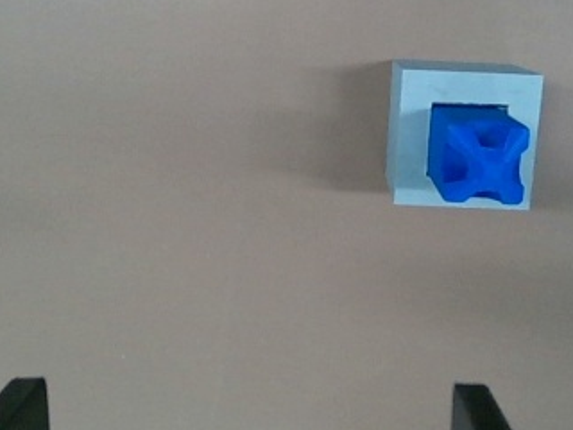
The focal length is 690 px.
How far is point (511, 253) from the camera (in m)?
0.547
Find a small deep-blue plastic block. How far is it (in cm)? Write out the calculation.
Pixel: (478, 144)
Endpoints: (428, 151), (521, 157)
Span in the image = sqrt((521 - 428)^2 + (157 - 151)^2) = 93 px
Actual span ≈ 5.9 cm
Distance from the camera = focal length * actual span / span in the image = 690 * 5.9 / 93 = 43.8 cm
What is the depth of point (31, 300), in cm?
56.5
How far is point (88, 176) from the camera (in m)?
0.543
